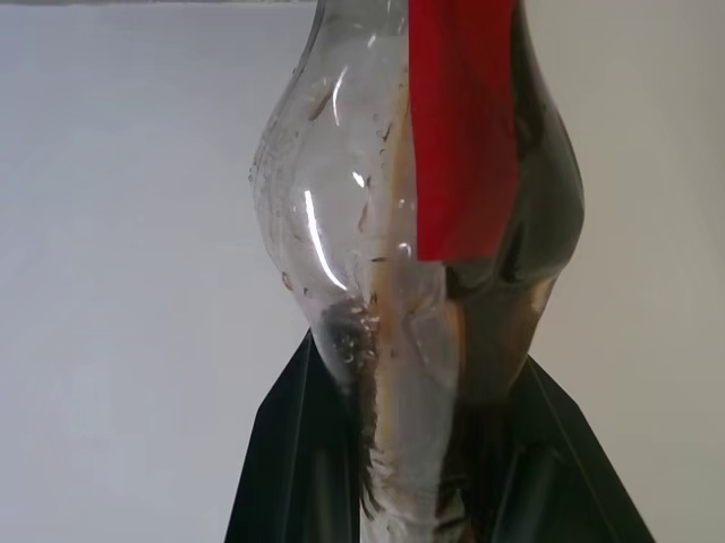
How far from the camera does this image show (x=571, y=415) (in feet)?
0.222

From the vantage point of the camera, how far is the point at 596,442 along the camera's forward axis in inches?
2.57

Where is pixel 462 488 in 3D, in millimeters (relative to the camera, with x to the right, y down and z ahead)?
(15, 35, 72)

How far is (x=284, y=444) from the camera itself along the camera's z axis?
6.2 centimetres

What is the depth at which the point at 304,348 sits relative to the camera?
0.077 metres

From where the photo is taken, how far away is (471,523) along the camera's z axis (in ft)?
0.241

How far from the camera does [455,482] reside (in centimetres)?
7.2

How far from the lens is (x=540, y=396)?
0.070 metres

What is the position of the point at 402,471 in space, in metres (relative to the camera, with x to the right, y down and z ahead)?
(0.006, 0.031, 0.071)

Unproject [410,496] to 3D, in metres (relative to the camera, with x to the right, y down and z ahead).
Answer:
(0.007, 0.037, 0.073)

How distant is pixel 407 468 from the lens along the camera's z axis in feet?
0.233

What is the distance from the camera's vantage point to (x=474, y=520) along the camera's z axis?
7.3 centimetres
